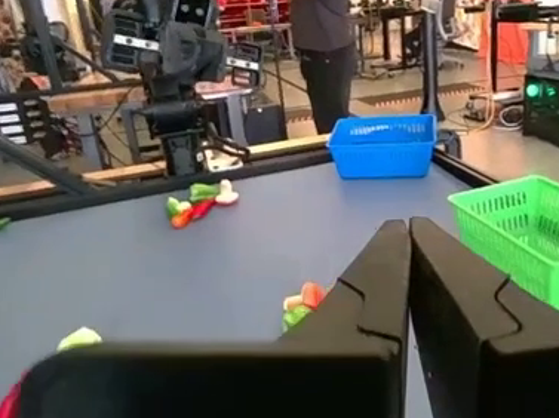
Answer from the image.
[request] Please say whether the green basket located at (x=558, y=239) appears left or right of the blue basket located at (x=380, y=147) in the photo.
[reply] Right.
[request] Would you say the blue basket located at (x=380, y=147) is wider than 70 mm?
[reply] Yes.
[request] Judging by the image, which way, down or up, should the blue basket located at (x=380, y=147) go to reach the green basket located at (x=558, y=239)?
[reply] Down.
